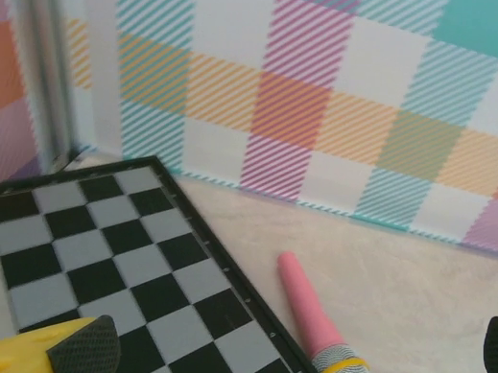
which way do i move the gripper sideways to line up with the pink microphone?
right

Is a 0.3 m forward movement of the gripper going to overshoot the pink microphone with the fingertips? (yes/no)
yes

